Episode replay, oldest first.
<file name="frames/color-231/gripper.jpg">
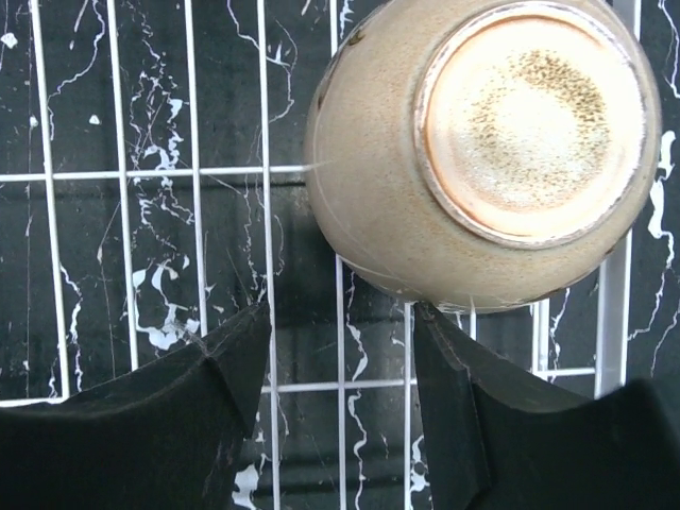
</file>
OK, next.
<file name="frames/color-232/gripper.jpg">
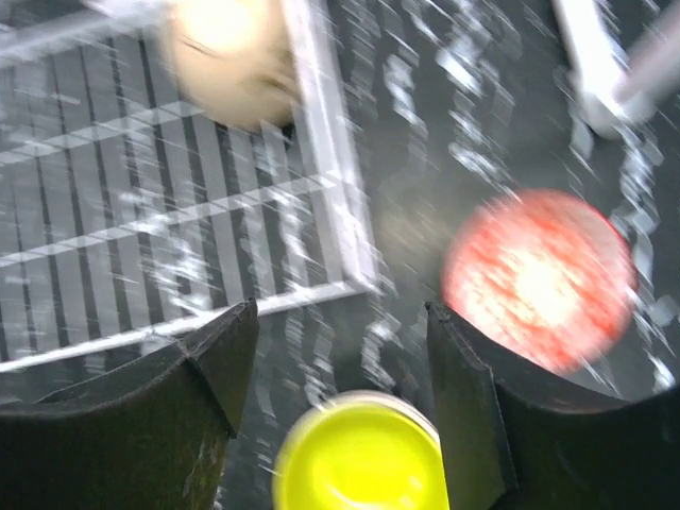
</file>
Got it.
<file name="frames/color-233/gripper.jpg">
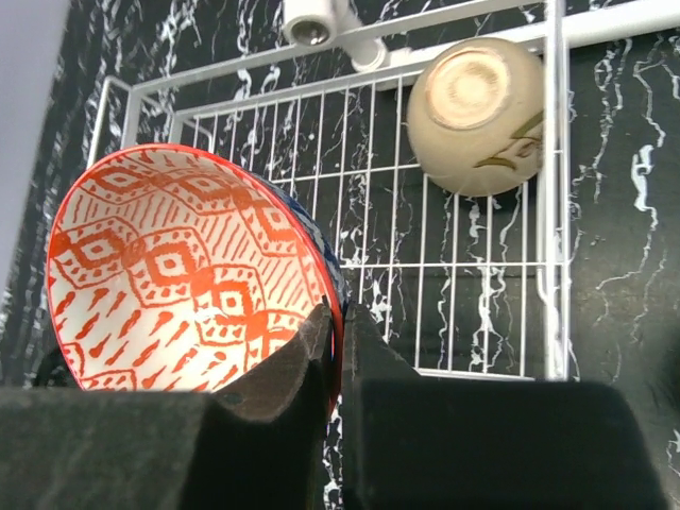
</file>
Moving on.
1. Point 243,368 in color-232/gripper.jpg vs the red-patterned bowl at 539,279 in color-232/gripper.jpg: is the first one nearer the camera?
Yep.
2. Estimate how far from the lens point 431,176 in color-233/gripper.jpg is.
Around 0.350 m.
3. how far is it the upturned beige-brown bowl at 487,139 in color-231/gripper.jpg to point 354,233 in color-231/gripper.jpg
Around 0.045 m.
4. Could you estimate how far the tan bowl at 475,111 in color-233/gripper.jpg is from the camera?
Around 0.299 m.
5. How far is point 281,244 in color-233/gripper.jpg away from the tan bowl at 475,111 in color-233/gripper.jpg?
Around 0.189 m.
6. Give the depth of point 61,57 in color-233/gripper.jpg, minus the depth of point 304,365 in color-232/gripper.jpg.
0.357 m.
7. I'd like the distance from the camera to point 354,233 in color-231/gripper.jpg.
Around 0.133 m.
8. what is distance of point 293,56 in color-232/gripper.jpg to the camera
Around 0.317 m.
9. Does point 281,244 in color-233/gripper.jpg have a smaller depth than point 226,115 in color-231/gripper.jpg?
Yep.
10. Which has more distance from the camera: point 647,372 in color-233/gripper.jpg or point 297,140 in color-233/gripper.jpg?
Point 297,140 in color-233/gripper.jpg.
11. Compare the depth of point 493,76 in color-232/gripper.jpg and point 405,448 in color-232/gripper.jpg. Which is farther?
Point 493,76 in color-232/gripper.jpg.
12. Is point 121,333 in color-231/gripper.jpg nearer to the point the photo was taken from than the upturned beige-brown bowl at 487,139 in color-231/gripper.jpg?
Nope.
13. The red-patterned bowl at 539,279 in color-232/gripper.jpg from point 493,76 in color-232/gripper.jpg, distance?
Around 0.187 m.
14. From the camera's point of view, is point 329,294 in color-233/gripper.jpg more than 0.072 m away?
Yep.
